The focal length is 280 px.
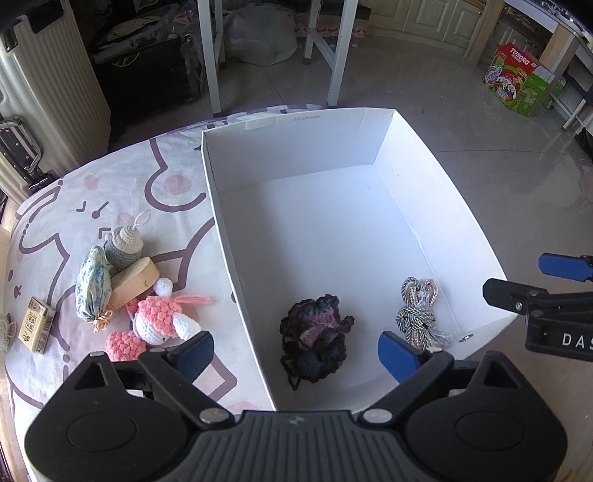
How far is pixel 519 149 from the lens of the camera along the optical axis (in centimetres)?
81.5

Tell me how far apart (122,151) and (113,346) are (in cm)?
35.6

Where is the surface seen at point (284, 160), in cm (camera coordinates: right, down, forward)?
(-1.5, -15.2, 36.5)

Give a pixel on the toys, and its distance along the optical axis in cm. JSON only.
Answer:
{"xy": [156, 322], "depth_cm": 25.9}

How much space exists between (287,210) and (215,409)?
1.102 ft

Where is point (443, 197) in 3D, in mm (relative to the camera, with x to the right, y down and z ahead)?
(183, -89, 298)

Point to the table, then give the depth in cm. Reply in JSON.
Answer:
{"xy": [73, 208], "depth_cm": 36.0}

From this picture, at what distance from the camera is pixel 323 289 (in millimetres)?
337

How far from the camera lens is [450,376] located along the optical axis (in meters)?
0.082

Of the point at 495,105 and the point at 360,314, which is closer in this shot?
the point at 360,314

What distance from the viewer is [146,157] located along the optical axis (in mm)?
402

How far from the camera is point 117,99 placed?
584mm

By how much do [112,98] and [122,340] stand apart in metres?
0.759

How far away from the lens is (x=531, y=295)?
11.6 cm

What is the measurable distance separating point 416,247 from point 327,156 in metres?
0.186

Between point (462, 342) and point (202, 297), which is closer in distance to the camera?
point (462, 342)

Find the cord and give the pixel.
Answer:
[420,314]

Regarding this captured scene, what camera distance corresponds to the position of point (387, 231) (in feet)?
1.237

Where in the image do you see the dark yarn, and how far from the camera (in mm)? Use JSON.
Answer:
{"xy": [314, 333], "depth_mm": 259}

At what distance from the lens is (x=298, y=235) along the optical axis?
1.192ft

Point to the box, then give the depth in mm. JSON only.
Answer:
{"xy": [426, 221], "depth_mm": 345}

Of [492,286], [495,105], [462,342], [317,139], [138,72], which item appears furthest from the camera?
[495,105]
